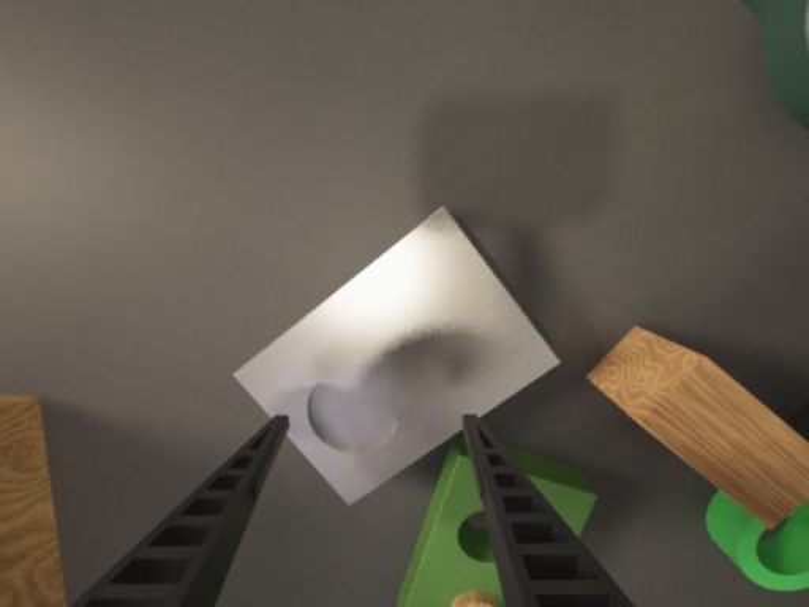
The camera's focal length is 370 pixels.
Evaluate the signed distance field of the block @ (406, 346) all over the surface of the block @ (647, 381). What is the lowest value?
1.1 inches
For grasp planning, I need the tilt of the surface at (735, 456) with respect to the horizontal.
0°
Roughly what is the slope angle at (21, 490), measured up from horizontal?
71°
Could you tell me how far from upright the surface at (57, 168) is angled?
90°
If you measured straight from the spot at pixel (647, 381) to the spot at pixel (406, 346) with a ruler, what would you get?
3.8 inches
